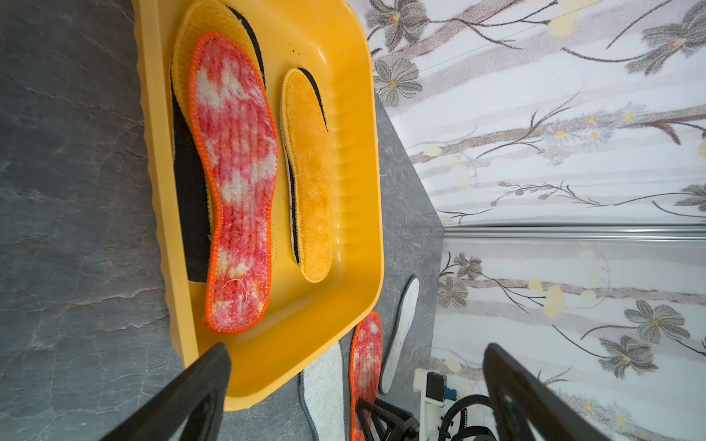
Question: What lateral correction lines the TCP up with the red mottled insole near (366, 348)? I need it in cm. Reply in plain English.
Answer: Something like 1.2 centimetres to the right.

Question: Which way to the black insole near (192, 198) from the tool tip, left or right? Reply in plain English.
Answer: That's left.

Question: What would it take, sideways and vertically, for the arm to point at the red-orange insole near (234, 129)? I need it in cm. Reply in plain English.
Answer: Translate 10.4 centimetres to the left and 5.7 centimetres up.

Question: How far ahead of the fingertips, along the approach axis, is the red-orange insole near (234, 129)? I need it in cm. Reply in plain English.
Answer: About 15.1 centimetres.

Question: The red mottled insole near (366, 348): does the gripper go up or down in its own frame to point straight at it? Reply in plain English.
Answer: In the gripper frame, the vertical direction toward the red mottled insole near (366, 348) is down.

